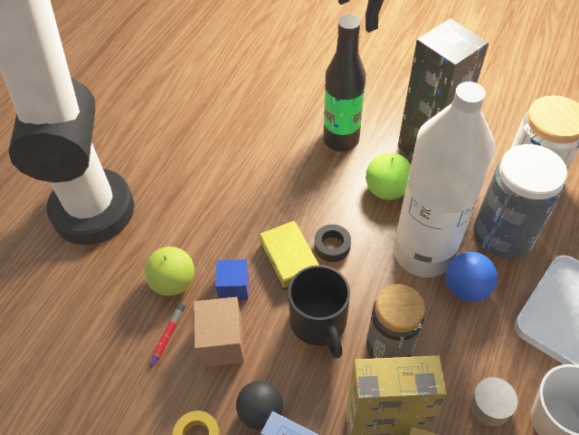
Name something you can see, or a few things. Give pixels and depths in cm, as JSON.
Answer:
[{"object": "pen", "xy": [167, 333], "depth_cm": 82.6}, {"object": "jar", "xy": [519, 200], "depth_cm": 78.4}]

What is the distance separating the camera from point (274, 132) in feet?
3.414

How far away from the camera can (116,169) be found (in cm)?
100.3

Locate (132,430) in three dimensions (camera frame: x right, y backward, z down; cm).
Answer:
(-19.2, -76.5, 26.0)

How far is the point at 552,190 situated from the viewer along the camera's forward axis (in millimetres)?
769

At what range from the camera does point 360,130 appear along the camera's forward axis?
100.6 centimetres

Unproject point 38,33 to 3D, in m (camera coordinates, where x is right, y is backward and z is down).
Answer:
(-0.262, -0.651, -0.192)

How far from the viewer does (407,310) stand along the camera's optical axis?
2.357 feet

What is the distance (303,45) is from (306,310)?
21.51 inches

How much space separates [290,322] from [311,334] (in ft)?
0.131

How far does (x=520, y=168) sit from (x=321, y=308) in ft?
1.037

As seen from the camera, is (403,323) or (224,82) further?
(224,82)

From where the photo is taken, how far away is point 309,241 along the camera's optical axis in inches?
36.07

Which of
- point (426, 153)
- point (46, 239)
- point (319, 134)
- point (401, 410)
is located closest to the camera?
point (401, 410)

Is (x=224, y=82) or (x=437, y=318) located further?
(x=224, y=82)

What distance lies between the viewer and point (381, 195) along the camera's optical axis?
926 millimetres

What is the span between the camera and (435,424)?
2.496ft

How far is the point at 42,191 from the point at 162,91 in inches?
10.70
